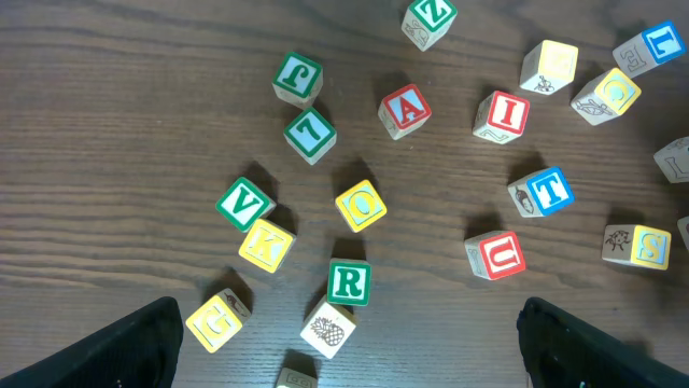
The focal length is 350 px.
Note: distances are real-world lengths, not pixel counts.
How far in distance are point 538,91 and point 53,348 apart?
447 mm

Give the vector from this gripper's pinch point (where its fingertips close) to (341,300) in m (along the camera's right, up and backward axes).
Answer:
(-0.003, -0.042, -0.156)

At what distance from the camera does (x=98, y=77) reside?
28.9cm

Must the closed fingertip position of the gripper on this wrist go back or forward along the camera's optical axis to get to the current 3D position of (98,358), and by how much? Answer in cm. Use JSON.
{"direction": "back", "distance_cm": 2.6}

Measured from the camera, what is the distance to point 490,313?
0.939 feet

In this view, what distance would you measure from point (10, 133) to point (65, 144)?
4.4cm

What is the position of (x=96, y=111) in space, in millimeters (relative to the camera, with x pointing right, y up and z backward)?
(-207, 68, -286)

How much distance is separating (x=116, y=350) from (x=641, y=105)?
408 millimetres

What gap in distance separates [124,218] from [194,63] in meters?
0.14

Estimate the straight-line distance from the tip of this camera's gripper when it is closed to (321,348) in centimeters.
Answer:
17.1

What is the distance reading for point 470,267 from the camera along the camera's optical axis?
0.29 metres

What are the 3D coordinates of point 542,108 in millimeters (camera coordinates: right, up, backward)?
(171, 76, -305)

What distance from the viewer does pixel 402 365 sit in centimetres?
27.9

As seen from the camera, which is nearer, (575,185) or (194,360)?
(194,360)

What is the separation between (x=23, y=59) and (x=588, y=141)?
485 millimetres

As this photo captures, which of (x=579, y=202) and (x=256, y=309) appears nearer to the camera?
(x=256, y=309)

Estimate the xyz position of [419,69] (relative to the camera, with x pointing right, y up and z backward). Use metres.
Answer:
(0.063, 0.108, -0.303)

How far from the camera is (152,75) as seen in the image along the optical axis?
0.29 meters

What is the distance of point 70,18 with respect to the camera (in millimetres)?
292

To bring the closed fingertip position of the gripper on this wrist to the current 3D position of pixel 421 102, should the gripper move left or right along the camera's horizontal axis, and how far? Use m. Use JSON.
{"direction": "right", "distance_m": 0.058}

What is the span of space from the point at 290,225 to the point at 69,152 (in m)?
0.19

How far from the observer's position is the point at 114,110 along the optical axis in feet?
0.94

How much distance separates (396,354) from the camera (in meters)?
0.28

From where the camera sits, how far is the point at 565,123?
0.30 meters
